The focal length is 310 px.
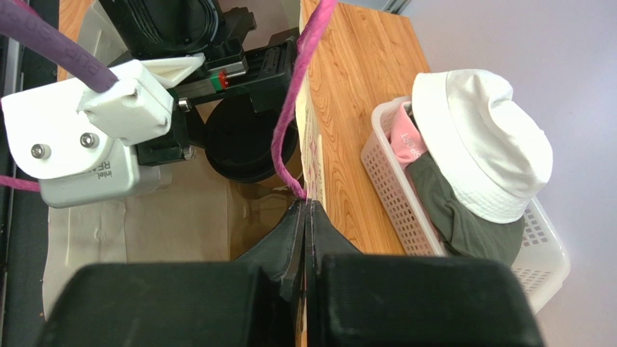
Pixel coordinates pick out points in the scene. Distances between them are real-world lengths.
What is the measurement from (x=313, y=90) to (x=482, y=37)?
1.195ft

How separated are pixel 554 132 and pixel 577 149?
0.04 m

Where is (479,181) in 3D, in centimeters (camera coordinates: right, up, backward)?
(24.2, -1.3, -42.7)

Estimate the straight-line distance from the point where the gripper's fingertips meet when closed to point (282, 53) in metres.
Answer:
0.09

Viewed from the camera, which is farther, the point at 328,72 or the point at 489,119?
the point at 328,72

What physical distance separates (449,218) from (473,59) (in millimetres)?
412

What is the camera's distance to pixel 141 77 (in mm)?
99

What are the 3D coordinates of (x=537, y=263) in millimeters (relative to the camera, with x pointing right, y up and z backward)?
(387, -151, -511)

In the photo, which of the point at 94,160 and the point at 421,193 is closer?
the point at 94,160

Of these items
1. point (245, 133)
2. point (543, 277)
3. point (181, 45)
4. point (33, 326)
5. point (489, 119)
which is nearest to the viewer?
point (181, 45)

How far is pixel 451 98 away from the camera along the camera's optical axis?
44.0cm

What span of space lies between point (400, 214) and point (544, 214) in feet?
0.87

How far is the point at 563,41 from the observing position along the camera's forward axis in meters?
0.50

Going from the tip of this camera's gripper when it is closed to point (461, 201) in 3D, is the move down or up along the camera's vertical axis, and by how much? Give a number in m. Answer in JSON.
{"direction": "down", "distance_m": 0.024}

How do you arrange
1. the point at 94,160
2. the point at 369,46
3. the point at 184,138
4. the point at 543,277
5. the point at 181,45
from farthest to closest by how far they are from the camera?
the point at 369,46, the point at 543,277, the point at 181,45, the point at 184,138, the point at 94,160

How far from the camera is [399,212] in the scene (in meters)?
0.47

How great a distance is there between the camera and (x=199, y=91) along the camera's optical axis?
15.8cm

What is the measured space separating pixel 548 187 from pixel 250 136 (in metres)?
0.53

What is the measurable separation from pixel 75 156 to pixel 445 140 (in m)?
0.42

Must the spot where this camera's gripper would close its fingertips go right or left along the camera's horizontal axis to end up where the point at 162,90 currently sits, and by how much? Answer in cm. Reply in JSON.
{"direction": "left", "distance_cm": 5.0}

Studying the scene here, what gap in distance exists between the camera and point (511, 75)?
569 millimetres

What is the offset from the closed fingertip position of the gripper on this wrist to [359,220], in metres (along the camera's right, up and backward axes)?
(0.088, -0.058, -0.344)

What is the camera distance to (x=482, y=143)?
414 mm

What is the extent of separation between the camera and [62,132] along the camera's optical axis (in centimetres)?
10.8

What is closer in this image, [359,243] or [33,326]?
[33,326]

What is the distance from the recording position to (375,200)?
520 mm

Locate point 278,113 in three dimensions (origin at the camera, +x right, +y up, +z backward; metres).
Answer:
(-0.021, 0.048, -0.256)
